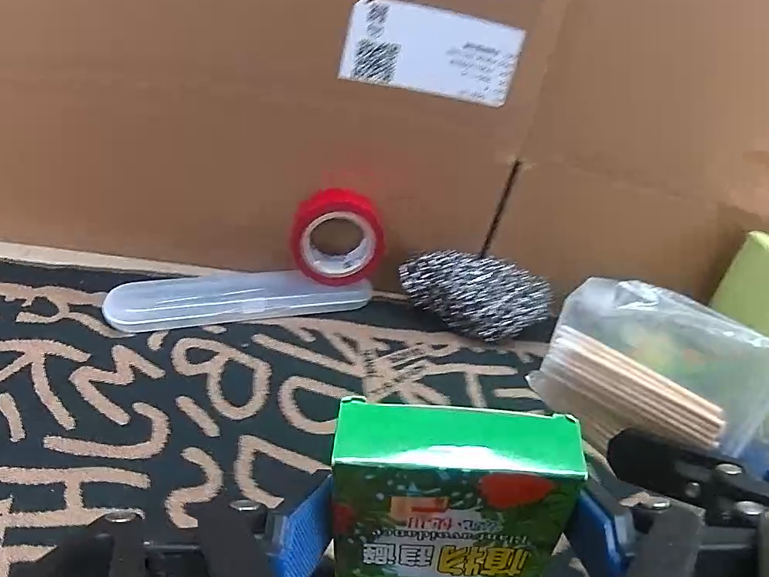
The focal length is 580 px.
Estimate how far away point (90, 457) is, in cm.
17.1
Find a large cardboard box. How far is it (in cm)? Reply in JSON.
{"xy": [94, 24], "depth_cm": 19.6}
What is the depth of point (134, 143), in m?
0.237
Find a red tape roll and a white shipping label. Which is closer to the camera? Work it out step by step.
Red tape roll: pixel (331, 268), depth ≈ 28.4 cm
White shipping label: pixel (403, 45), depth ≈ 23.5 cm
Compare the depths: 23.5 < 28.4
Closer to the camera: white shipping label
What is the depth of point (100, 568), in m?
0.078
